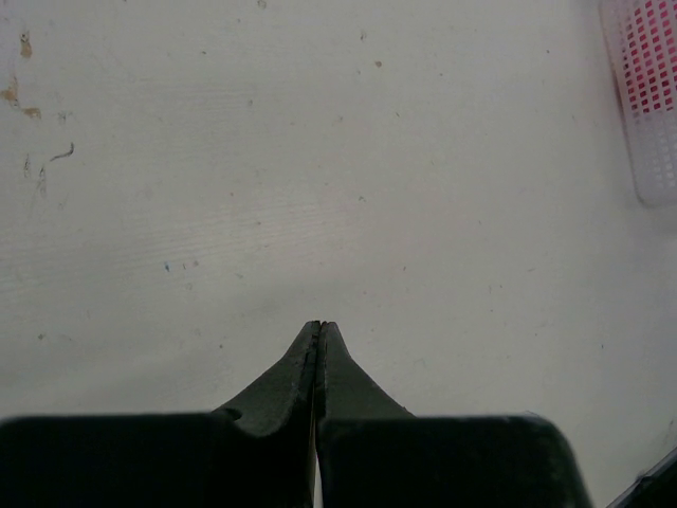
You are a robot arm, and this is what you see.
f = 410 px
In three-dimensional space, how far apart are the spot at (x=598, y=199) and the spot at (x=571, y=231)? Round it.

Taking depth into account, the spot at (x=598, y=199) and the spot at (x=571, y=231) are 3 in apart.

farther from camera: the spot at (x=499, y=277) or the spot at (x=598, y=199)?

Of the two, the spot at (x=499, y=277) and the spot at (x=598, y=199), the farther is the spot at (x=598, y=199).

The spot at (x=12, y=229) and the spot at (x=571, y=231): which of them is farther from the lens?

Of the spot at (x=12, y=229) and the spot at (x=571, y=231), the more distant from the viewpoint is the spot at (x=571, y=231).

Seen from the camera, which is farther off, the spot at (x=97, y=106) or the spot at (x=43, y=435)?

In terms of distance to the camera, between the spot at (x=97, y=106) and the spot at (x=43, y=435) the larger belongs to the spot at (x=97, y=106).

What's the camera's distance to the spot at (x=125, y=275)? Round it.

From the look of it, the spot at (x=125, y=275) is 10 in from the camera.

